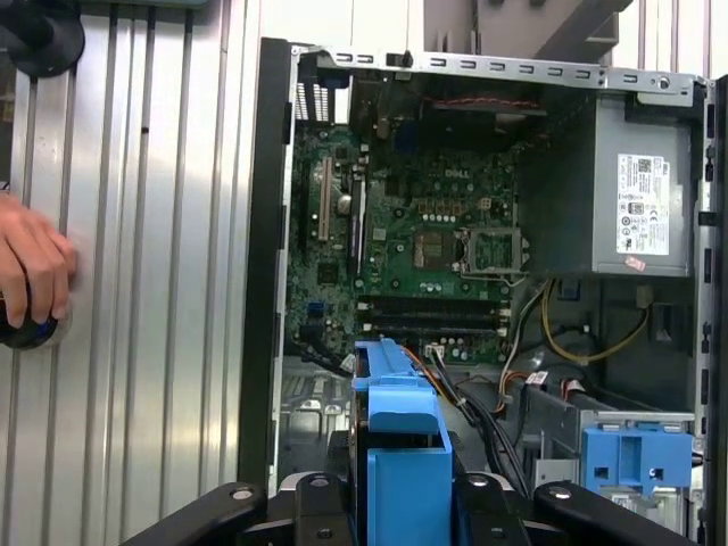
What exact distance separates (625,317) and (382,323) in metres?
0.25

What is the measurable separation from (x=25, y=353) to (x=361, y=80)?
437 millimetres

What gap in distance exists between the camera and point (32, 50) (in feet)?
1.54

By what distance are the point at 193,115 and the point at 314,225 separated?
18.4 cm

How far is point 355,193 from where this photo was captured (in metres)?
0.41

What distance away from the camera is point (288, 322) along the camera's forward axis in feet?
1.53

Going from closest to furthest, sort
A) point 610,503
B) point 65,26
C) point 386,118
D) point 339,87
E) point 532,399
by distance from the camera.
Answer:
point 610,503 → point 339,87 → point 532,399 → point 386,118 → point 65,26

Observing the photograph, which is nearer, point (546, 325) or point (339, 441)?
point (339, 441)

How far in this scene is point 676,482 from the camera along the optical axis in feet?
1.08

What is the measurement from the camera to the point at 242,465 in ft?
1.01

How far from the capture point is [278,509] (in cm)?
11.2

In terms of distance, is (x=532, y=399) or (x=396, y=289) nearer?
(x=532, y=399)

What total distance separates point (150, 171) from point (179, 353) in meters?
0.20

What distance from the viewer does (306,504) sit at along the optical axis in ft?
0.34

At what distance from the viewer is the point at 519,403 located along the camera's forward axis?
43.8 centimetres

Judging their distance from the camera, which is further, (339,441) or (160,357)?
(160,357)

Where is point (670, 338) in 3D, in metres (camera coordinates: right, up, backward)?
(0.241, -0.046, -0.348)

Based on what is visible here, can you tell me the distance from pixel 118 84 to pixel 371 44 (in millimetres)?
281

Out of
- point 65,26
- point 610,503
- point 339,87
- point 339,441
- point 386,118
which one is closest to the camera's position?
point 610,503

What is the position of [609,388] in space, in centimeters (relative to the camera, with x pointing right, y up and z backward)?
(25.7, -11.3, -46.5)

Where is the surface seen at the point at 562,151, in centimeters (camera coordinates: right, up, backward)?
(17.9, 11.4, -39.9)

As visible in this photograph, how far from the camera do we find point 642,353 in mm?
412

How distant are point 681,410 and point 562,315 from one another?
0.16 meters
